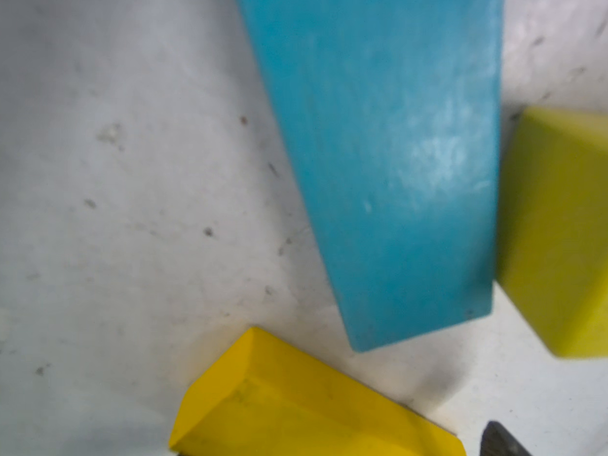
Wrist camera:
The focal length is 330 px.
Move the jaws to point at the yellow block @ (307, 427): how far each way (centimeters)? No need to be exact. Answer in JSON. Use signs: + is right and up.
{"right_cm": -1, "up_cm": 2}
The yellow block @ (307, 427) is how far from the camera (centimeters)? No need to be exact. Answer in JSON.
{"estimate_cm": 7}
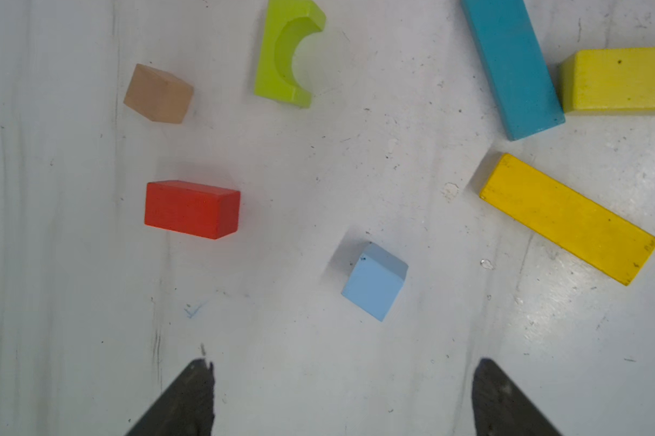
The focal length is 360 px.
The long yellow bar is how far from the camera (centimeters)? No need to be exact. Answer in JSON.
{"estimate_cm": 20}
